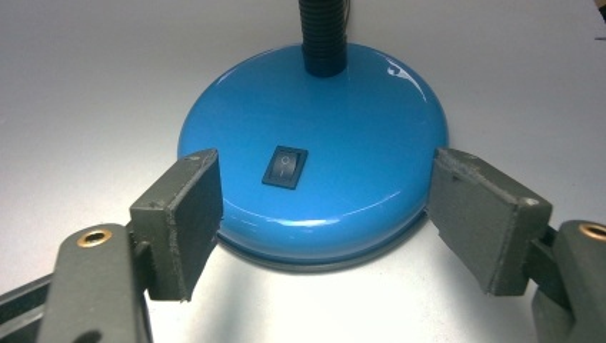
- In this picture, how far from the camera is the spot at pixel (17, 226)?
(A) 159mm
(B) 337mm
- A
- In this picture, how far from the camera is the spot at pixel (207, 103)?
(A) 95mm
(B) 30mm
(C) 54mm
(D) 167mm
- D
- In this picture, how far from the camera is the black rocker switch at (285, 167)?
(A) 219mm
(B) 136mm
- B
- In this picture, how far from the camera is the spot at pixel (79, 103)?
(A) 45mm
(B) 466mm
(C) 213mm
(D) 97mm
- C
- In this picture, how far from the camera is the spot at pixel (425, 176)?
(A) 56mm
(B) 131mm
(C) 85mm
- B
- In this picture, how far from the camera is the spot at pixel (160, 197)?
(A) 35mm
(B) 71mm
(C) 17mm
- B
